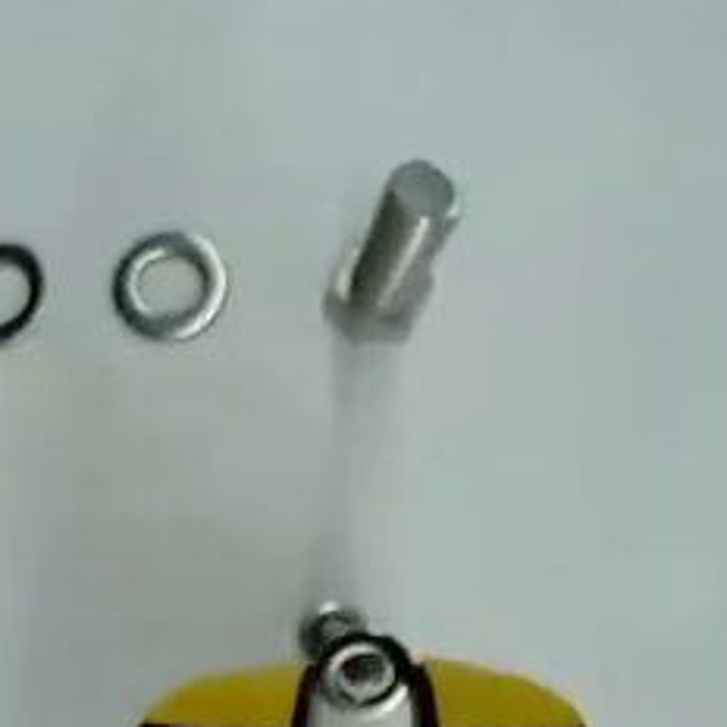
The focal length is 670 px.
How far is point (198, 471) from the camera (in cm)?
18.9
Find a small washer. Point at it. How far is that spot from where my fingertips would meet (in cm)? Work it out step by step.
Where the fingertips would meet: at (362, 677), depth: about 12.5 cm
Small washer: at (183, 249), depth: about 20.6 cm
Forward = object depth - fingertip depth = 20.6 - 12.5 = 8.1 cm
Right of the fingertips: about -5.5 cm
Down from the fingertips: about -10.2 cm
Straight-line distance = sqrt(forward^2 + right^2 + down^2) = sqrt(8.1^2 + (-5.5)^2 + (-10.2)^2) = 14.1 cm
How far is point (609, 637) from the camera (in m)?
0.191
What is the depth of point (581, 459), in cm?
20.6
